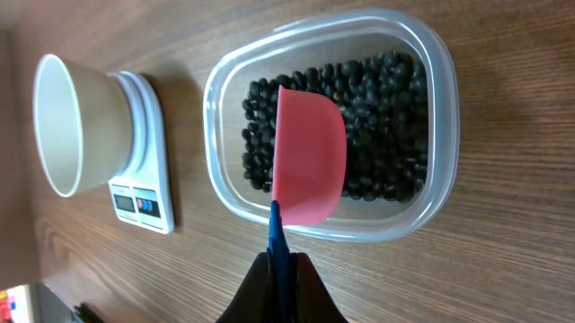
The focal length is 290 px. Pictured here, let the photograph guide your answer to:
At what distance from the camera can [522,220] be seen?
166mm

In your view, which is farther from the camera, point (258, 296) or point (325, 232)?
point (325, 232)

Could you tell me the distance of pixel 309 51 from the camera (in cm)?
17.4

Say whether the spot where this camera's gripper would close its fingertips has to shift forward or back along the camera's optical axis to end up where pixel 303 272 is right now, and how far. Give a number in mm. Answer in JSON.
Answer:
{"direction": "back", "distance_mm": 18}

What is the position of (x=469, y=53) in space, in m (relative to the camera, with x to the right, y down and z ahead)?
(0.110, -0.064, 0.172)

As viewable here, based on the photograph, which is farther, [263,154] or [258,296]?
[263,154]

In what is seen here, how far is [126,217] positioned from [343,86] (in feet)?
1.35

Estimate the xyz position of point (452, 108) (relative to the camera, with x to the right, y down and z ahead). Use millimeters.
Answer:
(70, -22, 120)

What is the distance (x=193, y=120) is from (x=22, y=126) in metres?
0.86

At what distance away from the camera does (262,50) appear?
0.18 m

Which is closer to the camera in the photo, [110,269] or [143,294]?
[143,294]

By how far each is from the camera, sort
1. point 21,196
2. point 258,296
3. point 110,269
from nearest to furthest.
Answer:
point 258,296, point 110,269, point 21,196

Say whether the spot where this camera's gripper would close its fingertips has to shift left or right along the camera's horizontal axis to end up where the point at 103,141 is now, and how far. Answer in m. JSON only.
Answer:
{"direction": "left", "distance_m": 0.198}

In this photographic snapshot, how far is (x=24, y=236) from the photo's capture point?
0.91 meters

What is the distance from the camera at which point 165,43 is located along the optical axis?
36.4 centimetres

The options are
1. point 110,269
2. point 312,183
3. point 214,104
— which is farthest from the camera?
point 110,269

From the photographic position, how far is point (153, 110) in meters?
0.36

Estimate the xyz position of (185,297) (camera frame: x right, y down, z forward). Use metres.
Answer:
(-0.137, 0.189, 0.400)

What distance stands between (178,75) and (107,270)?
0.45 metres

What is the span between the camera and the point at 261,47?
17.7 cm

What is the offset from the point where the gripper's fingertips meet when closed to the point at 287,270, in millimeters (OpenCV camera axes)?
(1, -4, -14)

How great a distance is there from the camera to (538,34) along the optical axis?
15.3cm

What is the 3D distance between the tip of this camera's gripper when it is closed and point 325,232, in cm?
6.8

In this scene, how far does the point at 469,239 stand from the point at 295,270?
0.16 metres

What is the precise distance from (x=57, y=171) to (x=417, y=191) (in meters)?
0.44

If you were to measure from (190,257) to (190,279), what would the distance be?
34 mm

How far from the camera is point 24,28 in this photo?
2.447 ft
